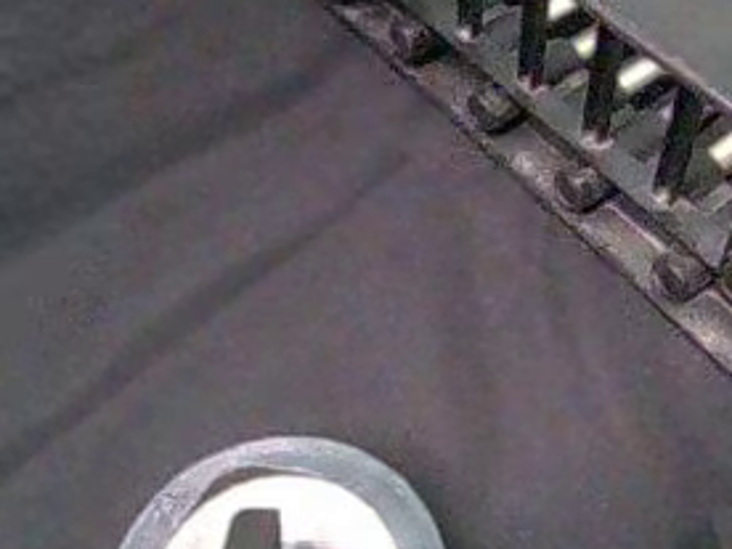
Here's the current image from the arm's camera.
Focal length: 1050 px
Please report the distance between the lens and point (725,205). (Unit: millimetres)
Somewhere near 231 millimetres.
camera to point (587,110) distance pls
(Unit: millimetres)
Roughly 230 millimetres from the viewpoint.
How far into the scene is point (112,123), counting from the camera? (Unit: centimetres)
It's roughly 27.8 centimetres from the lens.
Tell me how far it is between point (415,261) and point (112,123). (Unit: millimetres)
Estimated: 92 millimetres.
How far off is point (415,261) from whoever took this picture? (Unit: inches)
About 9.7 inches.
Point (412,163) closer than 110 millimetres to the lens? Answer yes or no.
No.
